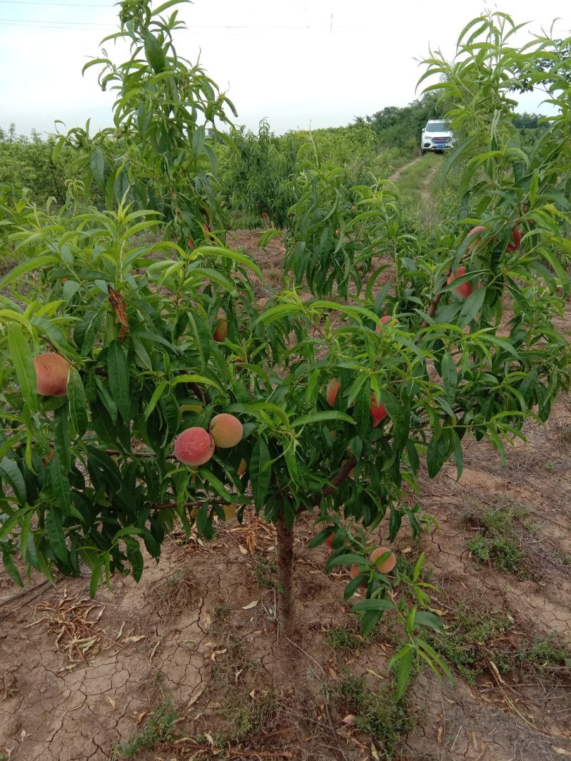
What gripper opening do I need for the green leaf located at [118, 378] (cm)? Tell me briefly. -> The green leaf located at [118, 378]: about 2.9 cm.
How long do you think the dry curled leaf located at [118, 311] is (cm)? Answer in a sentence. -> It comes to about 9.0 cm.
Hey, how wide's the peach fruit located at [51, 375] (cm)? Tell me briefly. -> Somewhere near 6.3 cm.
